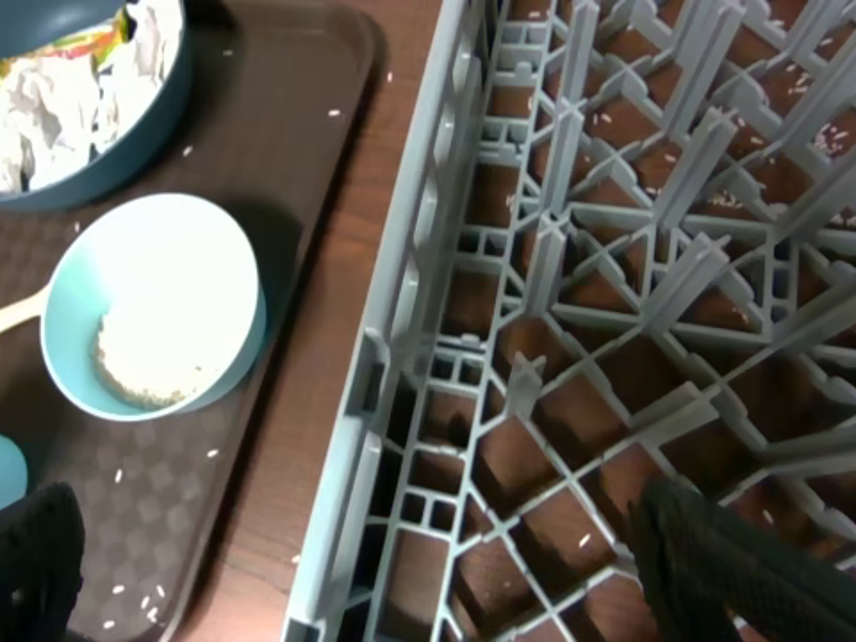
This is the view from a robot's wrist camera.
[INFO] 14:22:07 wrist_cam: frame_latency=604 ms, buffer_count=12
Q1. What direction, left or right, puts the gripper in line with the rack at (637, 268)?
A1. Right.

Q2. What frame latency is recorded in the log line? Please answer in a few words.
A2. 604 ms

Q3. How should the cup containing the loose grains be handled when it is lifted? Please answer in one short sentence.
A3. Grip it firmly and keep it upright so that the grains do not spill.

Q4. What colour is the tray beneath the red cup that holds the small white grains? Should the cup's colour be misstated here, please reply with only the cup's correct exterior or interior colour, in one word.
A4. Turquoise

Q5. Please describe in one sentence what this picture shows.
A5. A grey plastic rack with upright prongs stands on a brown wooden surface beside a dark tray holding a light blue cup of white grains and a dark blue bowl of crumpled white material, with grains scattered around.

